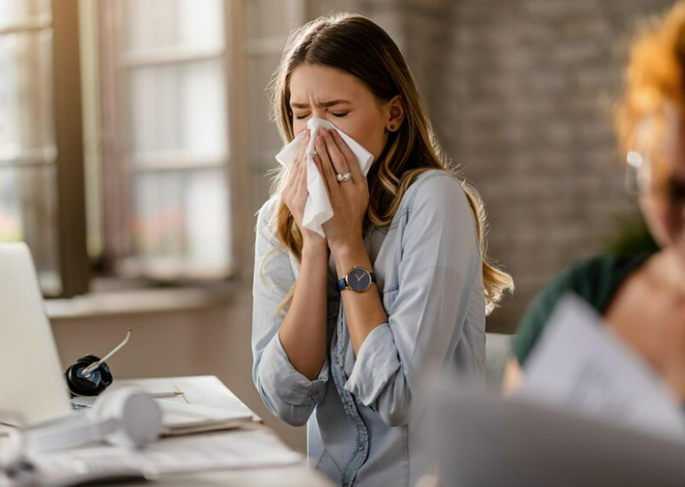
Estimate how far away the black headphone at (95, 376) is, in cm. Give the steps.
Opposite edges: (64, 375), (112, 375)
True size across the view ≈ 6.4 cm
Size in the image = 112 - 64 = 48 px
Focal length ≈ 1630 px
Depth = focal length * true size / size in the image = 1630 * 6.4 / 48 = 217.3 cm
